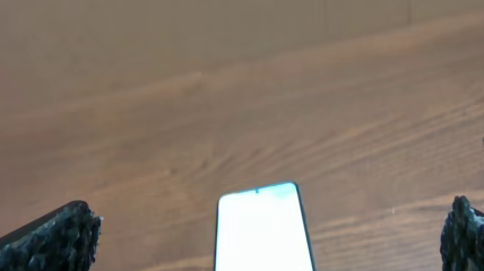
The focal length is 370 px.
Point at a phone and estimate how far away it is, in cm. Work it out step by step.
Pixel: (265, 259)
Edges: (216, 238), (308, 238)
Size in pixels = 308 - 216 = 92 px
Actual size ~ 7.5 cm
Depth = focal length * actual size / size in pixels = 370 * 7.5 / 92 = 30.2 cm
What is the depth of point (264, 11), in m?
0.60
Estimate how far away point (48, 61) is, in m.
0.58
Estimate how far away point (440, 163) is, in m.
0.34
